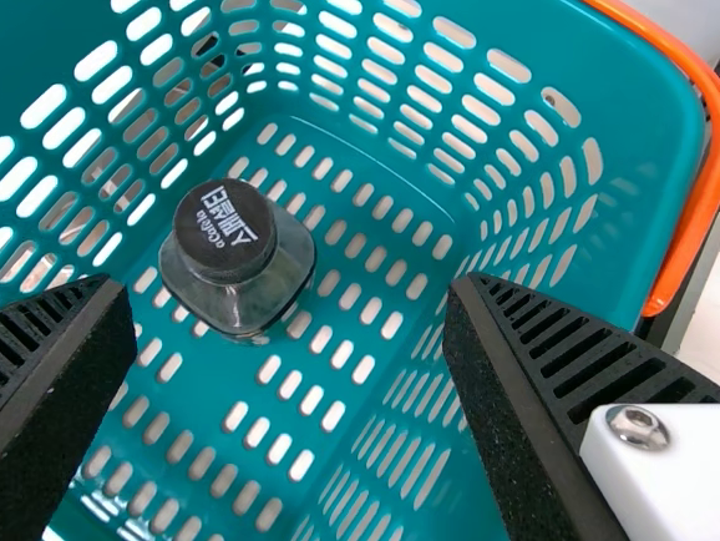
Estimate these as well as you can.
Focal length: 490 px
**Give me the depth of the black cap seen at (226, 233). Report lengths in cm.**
Around 18.6cm.

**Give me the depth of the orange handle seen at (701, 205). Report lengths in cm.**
Around 15.8cm.

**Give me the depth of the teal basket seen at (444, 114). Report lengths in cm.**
Around 30.6cm.

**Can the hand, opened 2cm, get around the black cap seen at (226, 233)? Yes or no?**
no

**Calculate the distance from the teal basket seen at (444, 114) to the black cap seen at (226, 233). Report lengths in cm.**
About 18.3cm.

